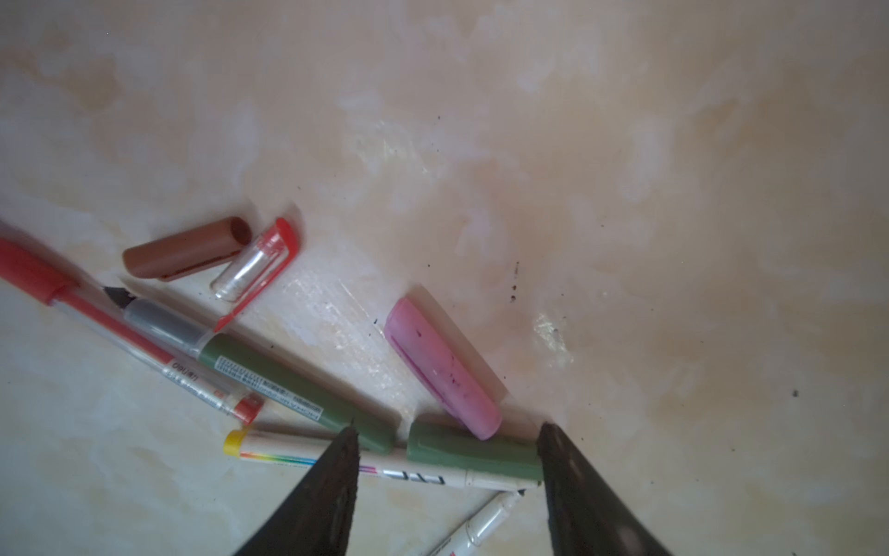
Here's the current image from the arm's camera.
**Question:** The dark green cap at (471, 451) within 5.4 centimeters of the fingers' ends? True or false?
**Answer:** True.

